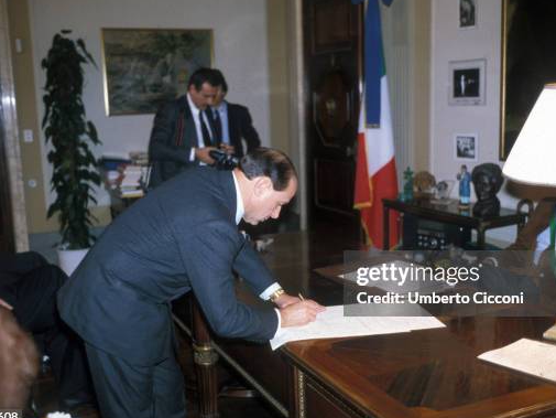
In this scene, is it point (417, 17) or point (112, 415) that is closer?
point (112, 415)

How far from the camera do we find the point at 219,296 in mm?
1696

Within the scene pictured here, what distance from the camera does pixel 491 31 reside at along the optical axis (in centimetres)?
415

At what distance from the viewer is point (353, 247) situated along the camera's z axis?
2.74 meters

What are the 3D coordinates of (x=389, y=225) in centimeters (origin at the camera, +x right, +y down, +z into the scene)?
(84, 12, 476)

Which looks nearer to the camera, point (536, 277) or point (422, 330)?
point (422, 330)

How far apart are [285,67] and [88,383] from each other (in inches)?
175

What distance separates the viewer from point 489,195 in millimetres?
3873

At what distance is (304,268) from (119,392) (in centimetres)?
87

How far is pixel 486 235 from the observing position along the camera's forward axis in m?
4.40

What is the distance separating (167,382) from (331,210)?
4053mm

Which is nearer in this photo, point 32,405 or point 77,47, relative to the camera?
point 32,405

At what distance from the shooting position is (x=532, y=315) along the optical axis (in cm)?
192

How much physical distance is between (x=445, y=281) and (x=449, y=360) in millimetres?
614

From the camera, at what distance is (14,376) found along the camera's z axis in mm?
870

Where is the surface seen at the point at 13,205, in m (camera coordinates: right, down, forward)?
(-2.38, -0.03, 5.71)

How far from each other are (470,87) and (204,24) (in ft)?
10.4

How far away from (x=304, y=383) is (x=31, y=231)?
5040mm

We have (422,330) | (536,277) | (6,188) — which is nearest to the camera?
(422,330)

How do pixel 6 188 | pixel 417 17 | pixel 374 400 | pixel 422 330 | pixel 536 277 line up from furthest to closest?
pixel 6 188 > pixel 417 17 > pixel 536 277 > pixel 422 330 > pixel 374 400

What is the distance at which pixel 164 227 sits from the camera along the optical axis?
1.84 metres

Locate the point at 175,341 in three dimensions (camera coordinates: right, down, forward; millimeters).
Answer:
(-381, 492, 2356)

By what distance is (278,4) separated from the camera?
21.9 ft
